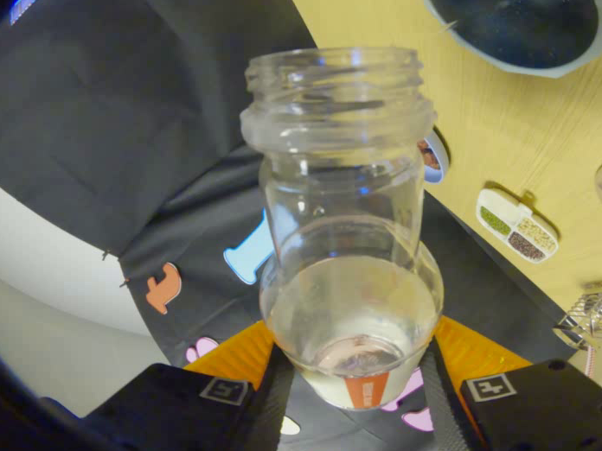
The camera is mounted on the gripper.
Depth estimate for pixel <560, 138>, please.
15.6 centimetres.
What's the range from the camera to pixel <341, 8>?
26.3 centimetres.
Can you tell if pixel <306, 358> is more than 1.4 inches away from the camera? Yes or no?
Yes.
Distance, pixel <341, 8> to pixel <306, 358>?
41.6 centimetres.
